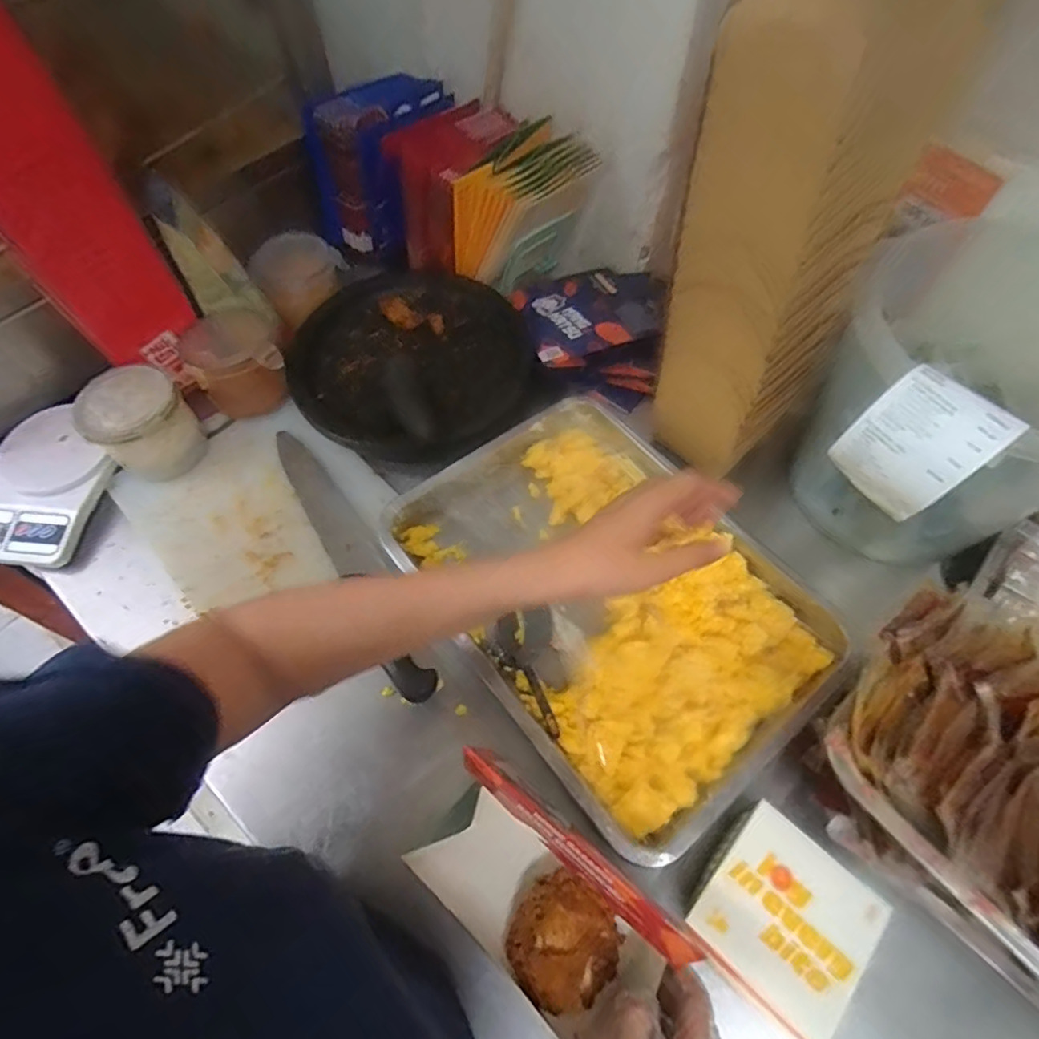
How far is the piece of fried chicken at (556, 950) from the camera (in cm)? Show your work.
Opposite edges: (562, 865), (562, 1016)
True size ≈ 11.1 cm
Size in pixels = 1016 - 865 = 151 px
Focal length ≈ 590 px
Distance = focal length * true size / size in pixels = 590 * 11.1 / 151 = 43.4 cm
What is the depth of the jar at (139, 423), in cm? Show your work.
Opposite edges: (95, 378), (189, 471)
True size ≈ 14.6 cm
Size in pixels = sqrt((189 - 95)^2 + (471 - 378)^2) = 132 px
Distance = focal length * true size / size in pixels = 590 * 14.6 / 132 = 65.3 cm
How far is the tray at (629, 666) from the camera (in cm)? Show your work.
Opposite edges: (493, 440), (756, 775)
True size ≈ 41.1 cm
Size in pixels = sqrt((756 - 493)^2 + (775 - 440)^2) = 426 px
Distance = focal length * true size / size in pixels = 590 * 41.1 / 426 = 56.9 cm
